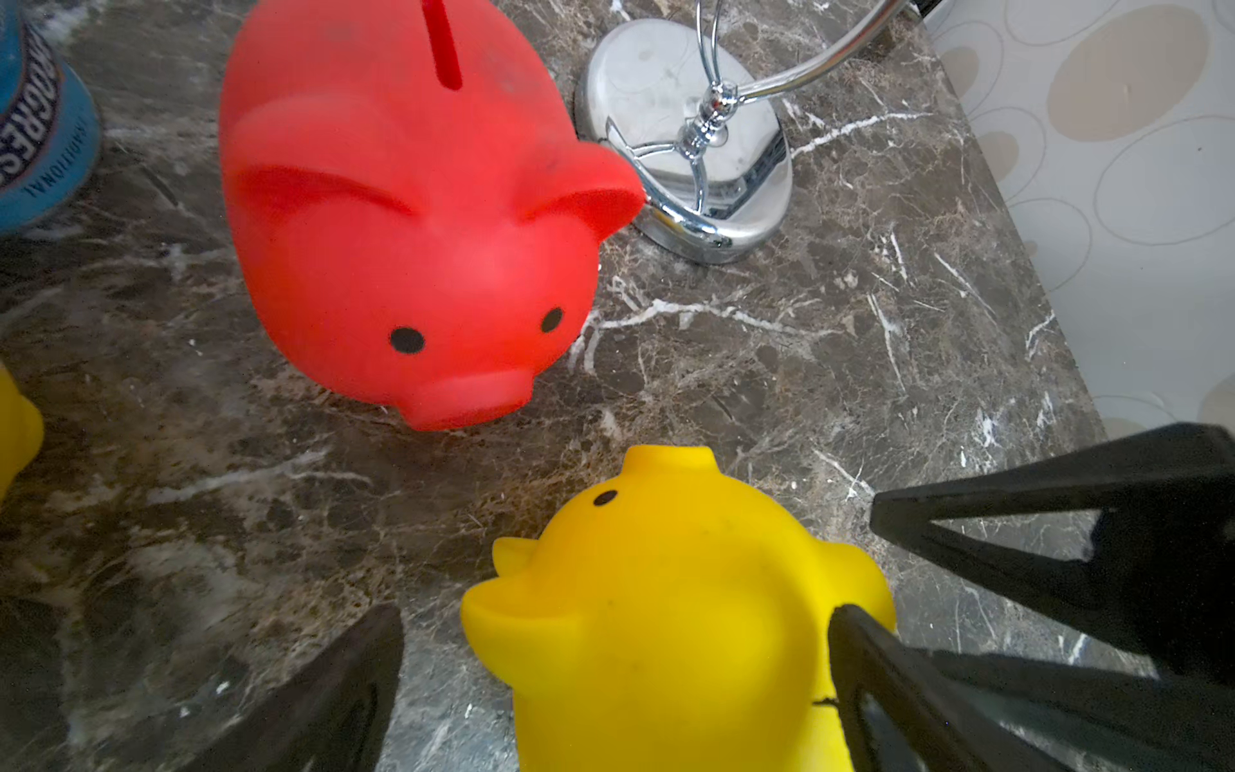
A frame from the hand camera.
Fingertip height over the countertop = 88 mm
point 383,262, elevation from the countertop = 92 mm
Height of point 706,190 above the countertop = 21 mm
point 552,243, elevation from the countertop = 93 mm
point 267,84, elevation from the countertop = 93 mm
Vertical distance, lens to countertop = 184 mm
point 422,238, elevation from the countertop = 96 mm
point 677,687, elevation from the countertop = 93 mm
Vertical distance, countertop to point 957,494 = 105 mm
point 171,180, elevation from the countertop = 0 mm
